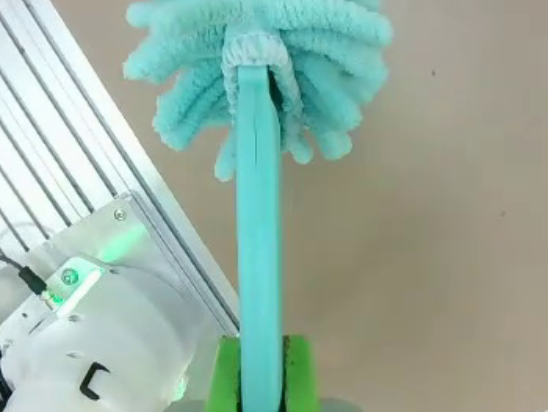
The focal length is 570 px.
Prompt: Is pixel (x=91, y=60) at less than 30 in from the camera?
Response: Yes

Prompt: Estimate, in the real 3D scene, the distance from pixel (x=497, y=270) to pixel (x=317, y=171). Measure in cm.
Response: 14.2 cm

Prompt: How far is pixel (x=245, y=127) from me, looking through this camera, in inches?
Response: 4.6 in

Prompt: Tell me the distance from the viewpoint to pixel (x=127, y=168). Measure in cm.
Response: 49.9 cm

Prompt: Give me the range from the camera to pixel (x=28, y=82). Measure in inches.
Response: 18.8 in

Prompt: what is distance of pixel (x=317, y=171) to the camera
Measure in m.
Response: 0.346 m

